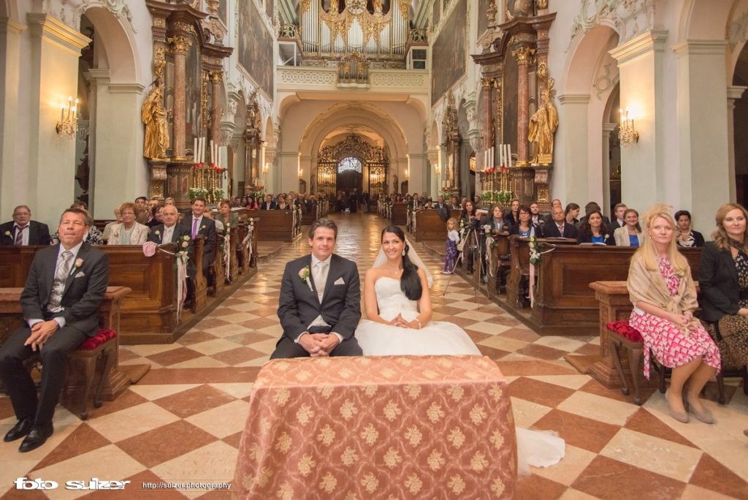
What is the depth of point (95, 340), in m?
3.582
